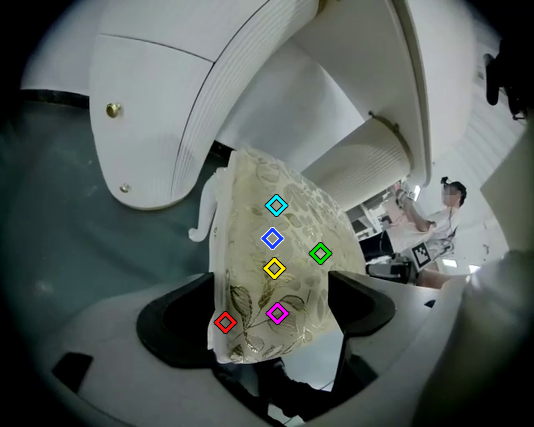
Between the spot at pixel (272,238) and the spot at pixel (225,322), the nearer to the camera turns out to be the spot at pixel (225,322).
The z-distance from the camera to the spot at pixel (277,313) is 65 millimeters.
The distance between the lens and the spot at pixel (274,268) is 78 millimeters.
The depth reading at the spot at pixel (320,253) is 113 millimeters.
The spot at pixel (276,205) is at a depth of 110 millimeters.
